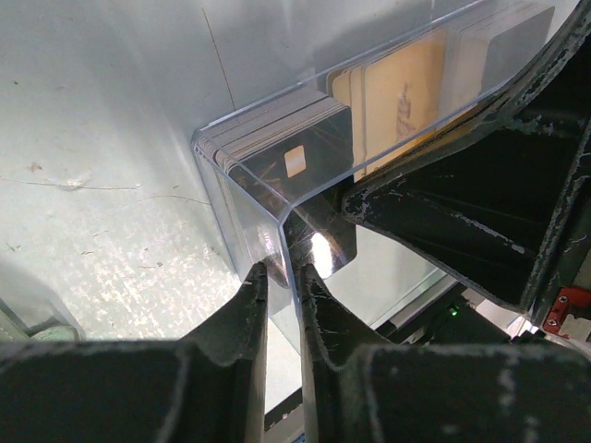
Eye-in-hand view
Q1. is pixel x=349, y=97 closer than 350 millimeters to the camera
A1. yep

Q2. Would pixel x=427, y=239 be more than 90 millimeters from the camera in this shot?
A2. yep

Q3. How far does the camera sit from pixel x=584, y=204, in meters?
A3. 0.099 meters

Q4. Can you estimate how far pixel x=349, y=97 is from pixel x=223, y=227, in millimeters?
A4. 81 millimeters

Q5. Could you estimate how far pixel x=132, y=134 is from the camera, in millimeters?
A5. 136 millimeters

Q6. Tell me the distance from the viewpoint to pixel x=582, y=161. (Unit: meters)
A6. 0.096 meters

